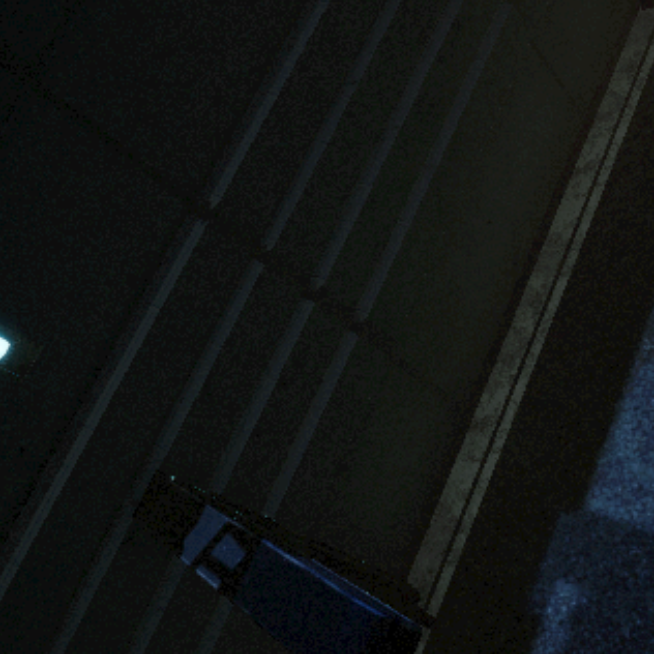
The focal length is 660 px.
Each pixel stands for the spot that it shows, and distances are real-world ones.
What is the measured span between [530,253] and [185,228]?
22.4ft

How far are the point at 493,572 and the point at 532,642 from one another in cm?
103

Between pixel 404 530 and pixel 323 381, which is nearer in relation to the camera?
pixel 323 381

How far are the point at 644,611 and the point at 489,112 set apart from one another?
721cm

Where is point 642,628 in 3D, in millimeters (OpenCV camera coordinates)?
(3632, 3496, 8231)

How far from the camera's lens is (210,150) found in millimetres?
7734

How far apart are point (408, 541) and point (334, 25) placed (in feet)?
25.2

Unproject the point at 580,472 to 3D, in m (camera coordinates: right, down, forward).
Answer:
(3.45, 2.00, 9.59)

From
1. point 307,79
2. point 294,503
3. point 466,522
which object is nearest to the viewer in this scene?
point 307,79

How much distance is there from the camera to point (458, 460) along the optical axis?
1096cm

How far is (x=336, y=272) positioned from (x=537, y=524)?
4511 millimetres

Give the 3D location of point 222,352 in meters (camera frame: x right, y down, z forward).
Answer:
(-1.28, 0.30, 7.89)

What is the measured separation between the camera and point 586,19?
12.4m

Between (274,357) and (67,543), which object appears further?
(274,357)

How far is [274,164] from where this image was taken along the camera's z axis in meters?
8.09

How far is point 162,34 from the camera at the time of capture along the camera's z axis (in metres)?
7.19

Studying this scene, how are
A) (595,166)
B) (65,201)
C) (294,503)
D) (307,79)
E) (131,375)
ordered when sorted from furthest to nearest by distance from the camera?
(595,166) → (294,503) → (307,79) → (131,375) → (65,201)

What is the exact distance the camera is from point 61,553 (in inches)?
270

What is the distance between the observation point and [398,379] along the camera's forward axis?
33.4 feet

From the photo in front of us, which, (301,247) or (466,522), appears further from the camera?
(466,522)

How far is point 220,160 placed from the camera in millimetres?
8006

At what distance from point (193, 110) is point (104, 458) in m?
4.08

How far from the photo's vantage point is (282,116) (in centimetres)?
810
